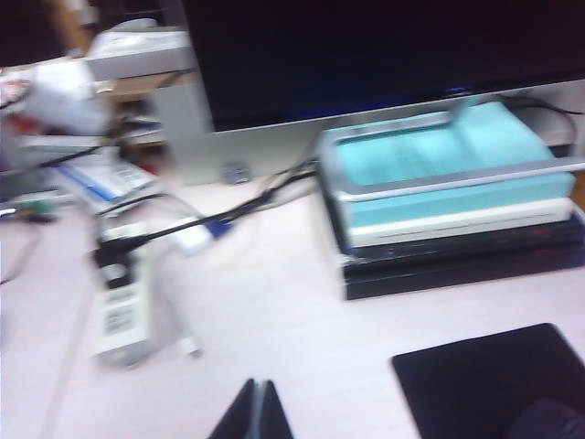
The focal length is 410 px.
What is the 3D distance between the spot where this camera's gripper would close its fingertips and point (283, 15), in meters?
0.356

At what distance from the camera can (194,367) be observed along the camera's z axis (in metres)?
0.435

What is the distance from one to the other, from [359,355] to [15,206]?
56.6 centimetres

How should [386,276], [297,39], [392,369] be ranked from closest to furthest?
1. [297,39]
2. [392,369]
3. [386,276]

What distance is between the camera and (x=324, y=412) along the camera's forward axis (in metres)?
0.389

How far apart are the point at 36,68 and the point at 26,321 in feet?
1.511

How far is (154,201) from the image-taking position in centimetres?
65.4

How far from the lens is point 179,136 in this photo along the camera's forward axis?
2.039 ft

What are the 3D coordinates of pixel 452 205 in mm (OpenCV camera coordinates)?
(169, -17, 464)

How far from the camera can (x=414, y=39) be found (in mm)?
400

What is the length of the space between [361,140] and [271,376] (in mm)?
315

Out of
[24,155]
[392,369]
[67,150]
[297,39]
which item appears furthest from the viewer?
[67,150]

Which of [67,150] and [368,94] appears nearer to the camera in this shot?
[368,94]

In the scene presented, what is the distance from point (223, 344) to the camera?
17.81 inches

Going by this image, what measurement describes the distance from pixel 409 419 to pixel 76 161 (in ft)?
1.947

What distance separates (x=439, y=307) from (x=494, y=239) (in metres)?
0.099

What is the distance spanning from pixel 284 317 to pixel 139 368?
16.2cm

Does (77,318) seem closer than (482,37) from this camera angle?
No

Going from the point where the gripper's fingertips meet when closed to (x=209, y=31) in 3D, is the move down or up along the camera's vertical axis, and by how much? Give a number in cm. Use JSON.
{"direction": "up", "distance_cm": 20.9}

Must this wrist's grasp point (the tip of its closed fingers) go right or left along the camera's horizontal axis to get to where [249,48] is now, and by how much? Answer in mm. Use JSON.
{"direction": "left", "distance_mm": 38}

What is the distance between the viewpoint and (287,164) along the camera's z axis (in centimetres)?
67.1

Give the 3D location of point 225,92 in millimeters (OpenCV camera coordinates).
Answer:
(-74, -127, 413)

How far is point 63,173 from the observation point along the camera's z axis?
63.9 cm

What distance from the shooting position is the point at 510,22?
15.75 inches

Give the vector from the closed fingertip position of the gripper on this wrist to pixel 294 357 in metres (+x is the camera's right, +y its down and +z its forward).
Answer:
(0.003, 0.105, 0.339)

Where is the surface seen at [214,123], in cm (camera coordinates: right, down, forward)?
(-8.9, -10.1, 43.2)
